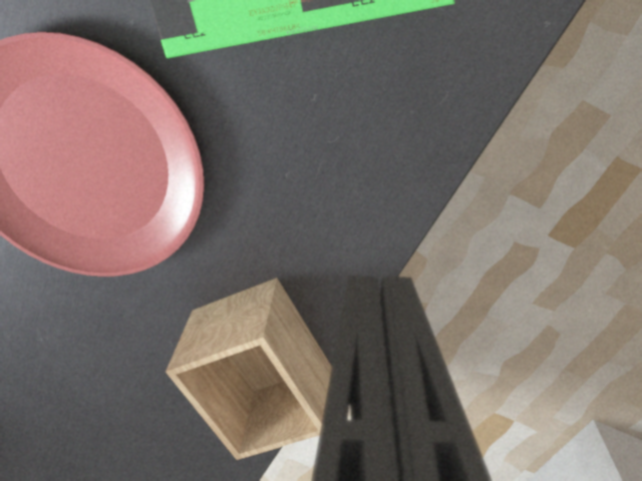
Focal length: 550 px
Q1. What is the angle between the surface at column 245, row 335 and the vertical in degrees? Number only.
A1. 0

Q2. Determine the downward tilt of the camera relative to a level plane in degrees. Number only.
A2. 60

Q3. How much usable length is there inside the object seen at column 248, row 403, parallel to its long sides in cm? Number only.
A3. 6.7

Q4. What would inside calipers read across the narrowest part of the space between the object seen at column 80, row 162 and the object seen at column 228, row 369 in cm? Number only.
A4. 4.1

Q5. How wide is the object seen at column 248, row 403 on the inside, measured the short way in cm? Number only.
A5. 5.2

